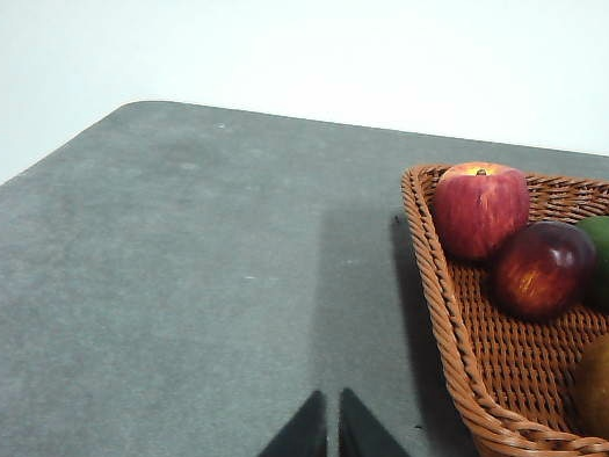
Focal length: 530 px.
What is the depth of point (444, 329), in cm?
24.3
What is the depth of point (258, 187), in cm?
50.3
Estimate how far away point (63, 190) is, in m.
0.451
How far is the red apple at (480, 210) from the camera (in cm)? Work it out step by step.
Actual size ≈ 7.2 cm
Endpoints: (480, 162), (480, 260)
Size in pixels = 260 - 162 = 98 px
Distance = focal length · actual size / size in pixels = 530 · 7.2 / 98 = 38.9 cm
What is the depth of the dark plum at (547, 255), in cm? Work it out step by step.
Actual size ≈ 6.6 cm
Endpoints: (523, 318), (562, 221)
Size in pixels = √((562 - 523)² + (318 - 221)²) = 105 px
Distance = focal length · actual size / size in pixels = 530 · 6.6 / 105 = 33.3 cm
